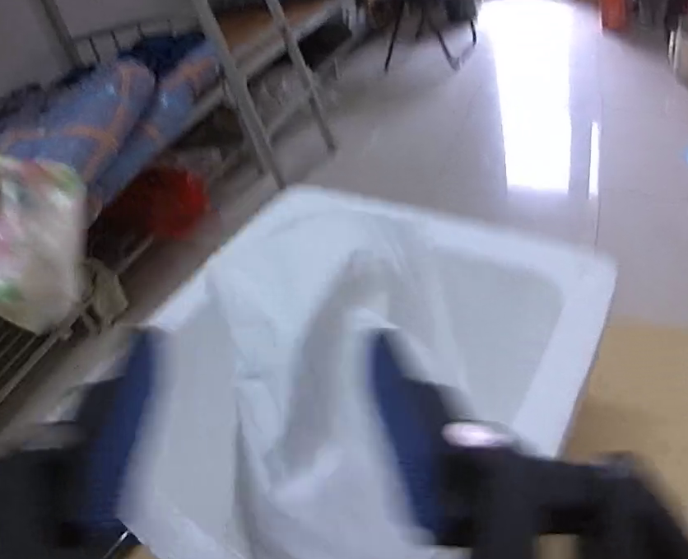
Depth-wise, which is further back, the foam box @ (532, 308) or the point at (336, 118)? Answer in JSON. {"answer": "point at (336, 118)"}
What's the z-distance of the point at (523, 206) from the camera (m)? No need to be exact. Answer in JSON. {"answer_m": 1.6}
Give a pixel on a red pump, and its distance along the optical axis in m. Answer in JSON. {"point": null, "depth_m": null}
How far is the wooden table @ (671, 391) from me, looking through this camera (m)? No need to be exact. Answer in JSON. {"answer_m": 0.3}
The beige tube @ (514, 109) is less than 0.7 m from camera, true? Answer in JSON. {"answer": null}
